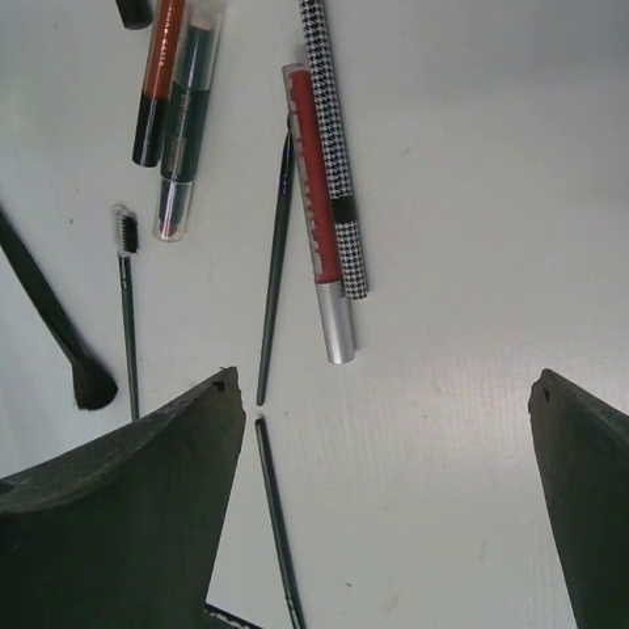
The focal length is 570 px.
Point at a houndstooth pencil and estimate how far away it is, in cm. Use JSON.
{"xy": [340, 189], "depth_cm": 24.1}
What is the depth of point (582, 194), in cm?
19.6
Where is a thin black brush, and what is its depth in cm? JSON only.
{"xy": [123, 216], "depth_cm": 33.6}
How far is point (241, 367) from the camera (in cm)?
32.4
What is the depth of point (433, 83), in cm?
21.2
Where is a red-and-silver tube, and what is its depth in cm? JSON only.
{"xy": [296, 75], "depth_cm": 23.2}
